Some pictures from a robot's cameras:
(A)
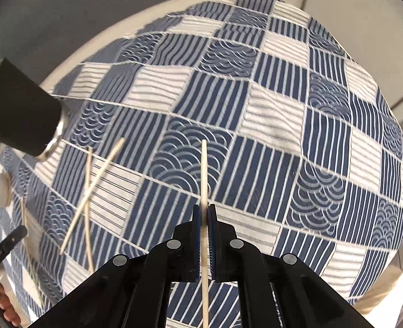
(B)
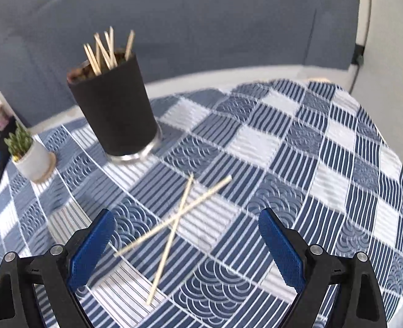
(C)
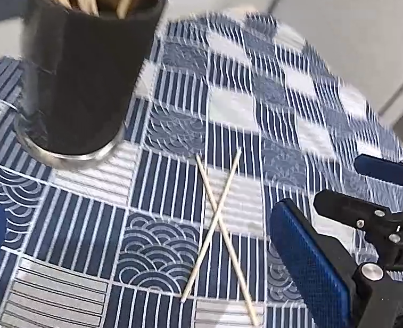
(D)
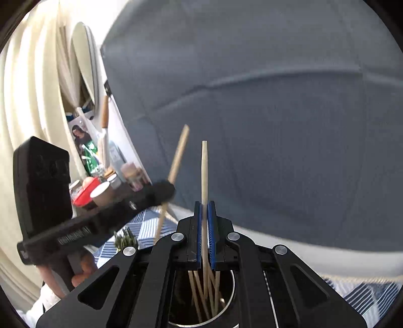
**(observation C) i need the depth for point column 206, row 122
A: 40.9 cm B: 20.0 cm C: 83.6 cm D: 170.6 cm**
A

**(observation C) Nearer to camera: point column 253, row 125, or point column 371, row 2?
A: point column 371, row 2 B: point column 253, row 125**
B

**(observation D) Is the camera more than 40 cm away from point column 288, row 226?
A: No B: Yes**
A

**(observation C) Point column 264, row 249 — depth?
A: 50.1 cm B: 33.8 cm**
B

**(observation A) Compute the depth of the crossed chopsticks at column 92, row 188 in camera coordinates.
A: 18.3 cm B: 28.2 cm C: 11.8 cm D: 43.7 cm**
A

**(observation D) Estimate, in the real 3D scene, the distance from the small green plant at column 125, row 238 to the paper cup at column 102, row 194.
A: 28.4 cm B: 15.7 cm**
A

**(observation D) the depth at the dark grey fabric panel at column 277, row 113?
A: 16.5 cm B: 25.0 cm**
A

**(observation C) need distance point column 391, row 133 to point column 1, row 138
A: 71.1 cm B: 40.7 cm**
A

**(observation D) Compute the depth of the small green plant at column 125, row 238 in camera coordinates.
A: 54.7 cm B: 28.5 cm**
B

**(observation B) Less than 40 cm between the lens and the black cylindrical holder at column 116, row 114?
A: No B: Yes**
B

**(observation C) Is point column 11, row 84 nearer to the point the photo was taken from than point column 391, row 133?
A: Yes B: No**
A

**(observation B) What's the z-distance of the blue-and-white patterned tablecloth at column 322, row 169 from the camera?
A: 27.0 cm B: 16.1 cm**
A

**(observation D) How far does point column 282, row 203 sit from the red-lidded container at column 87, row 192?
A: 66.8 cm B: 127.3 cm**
A

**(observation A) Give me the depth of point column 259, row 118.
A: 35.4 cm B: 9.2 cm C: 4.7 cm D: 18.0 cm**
D

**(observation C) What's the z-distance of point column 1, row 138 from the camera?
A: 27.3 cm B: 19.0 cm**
A

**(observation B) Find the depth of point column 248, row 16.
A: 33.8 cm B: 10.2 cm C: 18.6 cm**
A

